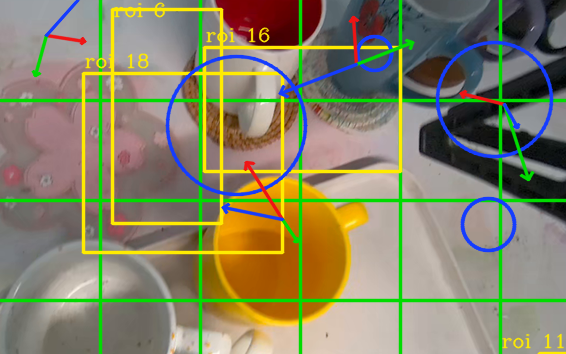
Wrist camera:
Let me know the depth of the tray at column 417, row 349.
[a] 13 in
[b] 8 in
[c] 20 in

[a]

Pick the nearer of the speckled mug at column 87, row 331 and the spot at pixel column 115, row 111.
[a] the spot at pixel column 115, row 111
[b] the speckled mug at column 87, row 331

[b]

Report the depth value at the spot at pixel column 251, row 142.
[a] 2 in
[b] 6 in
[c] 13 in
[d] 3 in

[c]

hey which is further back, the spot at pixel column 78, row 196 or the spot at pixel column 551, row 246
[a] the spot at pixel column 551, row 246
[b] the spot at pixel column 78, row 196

[a]

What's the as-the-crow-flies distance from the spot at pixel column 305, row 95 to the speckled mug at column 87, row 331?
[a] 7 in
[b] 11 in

[b]

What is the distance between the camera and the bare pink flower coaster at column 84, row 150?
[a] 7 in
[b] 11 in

[b]

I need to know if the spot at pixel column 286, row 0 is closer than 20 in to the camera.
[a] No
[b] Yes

[b]

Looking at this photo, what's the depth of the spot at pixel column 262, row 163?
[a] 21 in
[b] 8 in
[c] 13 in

[c]

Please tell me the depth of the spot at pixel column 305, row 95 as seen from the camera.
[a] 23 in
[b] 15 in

[b]

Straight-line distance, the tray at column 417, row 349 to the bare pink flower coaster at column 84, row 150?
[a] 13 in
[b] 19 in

[a]

